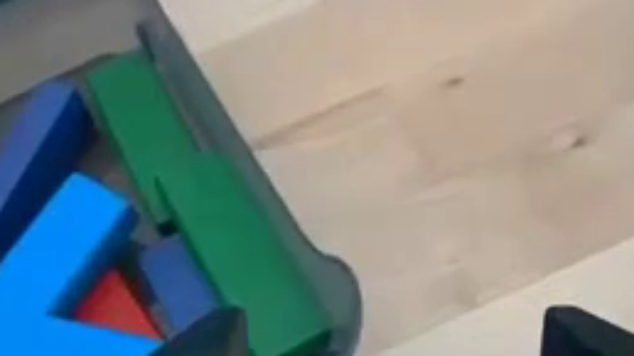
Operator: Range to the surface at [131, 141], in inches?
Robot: ~11.1 inches
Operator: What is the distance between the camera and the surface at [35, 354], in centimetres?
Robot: ~22.6 centimetres
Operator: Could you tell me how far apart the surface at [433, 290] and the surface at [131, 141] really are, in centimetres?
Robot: ~11.7 centimetres
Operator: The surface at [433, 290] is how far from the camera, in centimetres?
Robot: ~26.7 centimetres
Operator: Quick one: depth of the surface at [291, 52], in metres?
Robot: ~0.320 metres
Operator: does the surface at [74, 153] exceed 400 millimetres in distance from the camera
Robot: no
